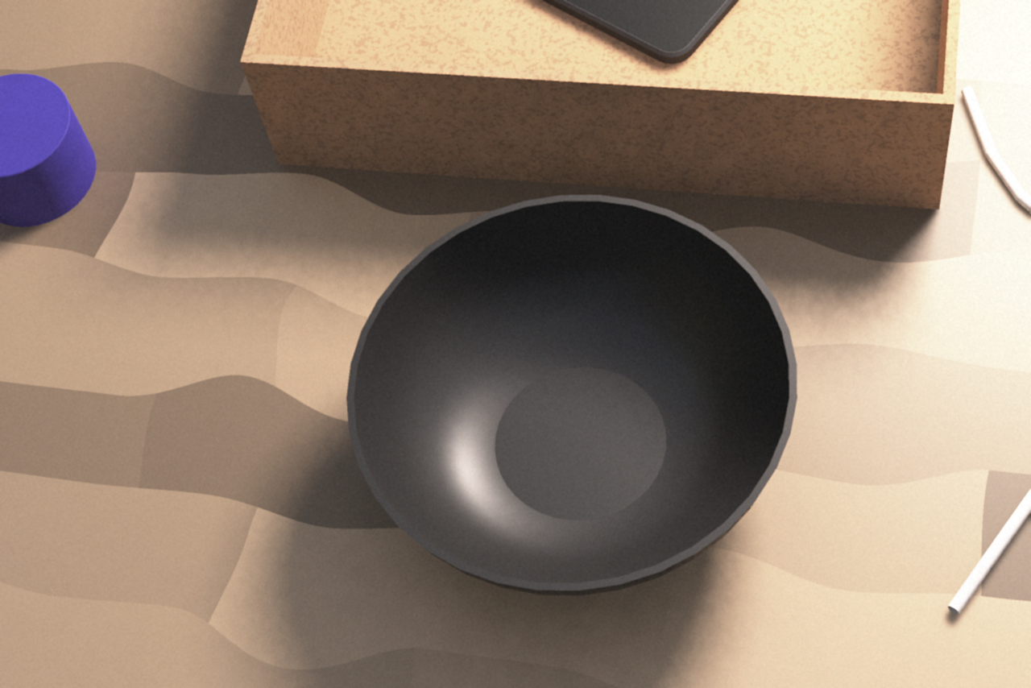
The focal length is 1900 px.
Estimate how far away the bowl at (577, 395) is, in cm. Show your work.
Physical size ≈ 17.5 cm
Endpoints: (346, 395), (797, 395)
Size in the image = 797 - 346 = 451 px
Depth = focal length · physical size / size in the image = 1900 · 17.5 / 451 = 73.7 cm
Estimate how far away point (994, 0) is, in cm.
88.0
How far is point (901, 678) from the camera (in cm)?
72.2
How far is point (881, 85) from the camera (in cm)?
85.9
